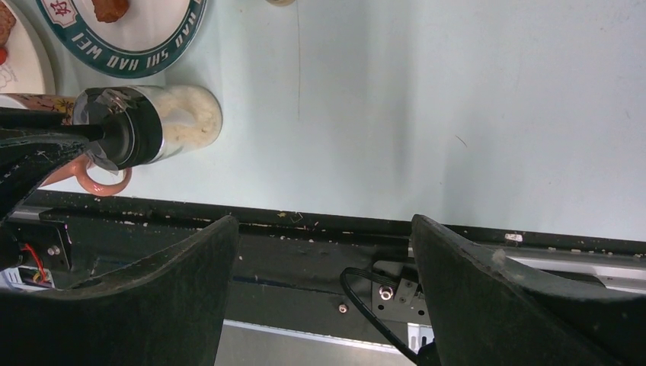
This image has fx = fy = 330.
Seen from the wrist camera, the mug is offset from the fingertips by 23.7 cm to the left.
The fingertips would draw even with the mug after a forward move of 15.3 cm.
